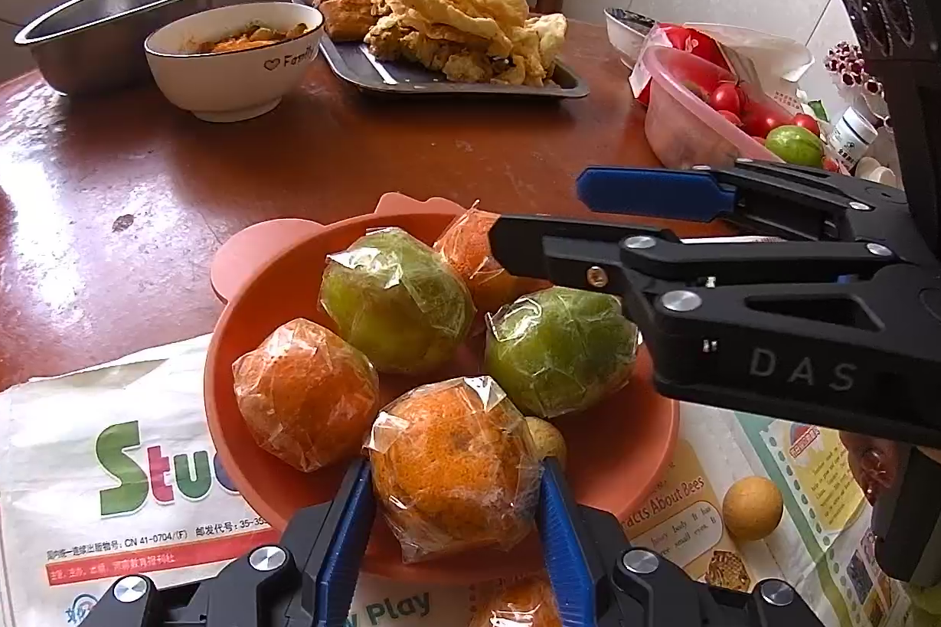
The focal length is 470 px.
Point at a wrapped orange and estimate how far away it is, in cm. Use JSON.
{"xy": [449, 464], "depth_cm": 10.1}
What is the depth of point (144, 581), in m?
0.064
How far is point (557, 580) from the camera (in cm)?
8.9
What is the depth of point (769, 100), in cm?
32.6
